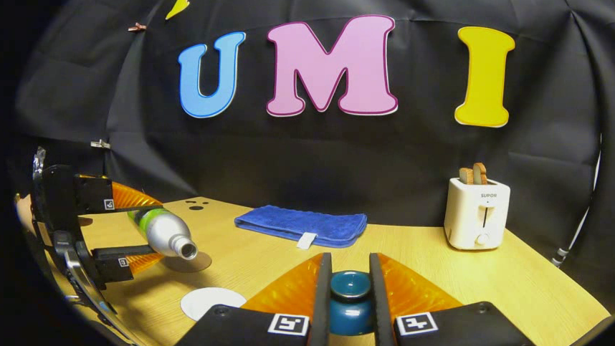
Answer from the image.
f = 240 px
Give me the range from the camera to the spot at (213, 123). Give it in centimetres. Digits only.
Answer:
84.0
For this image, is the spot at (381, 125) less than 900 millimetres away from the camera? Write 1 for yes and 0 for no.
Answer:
1
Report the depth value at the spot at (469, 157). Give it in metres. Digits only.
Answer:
0.532
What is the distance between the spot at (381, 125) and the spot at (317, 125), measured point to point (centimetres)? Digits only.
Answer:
19.7
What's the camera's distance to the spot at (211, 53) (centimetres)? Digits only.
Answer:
77.1
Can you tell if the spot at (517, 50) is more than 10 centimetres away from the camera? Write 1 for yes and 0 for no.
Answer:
1
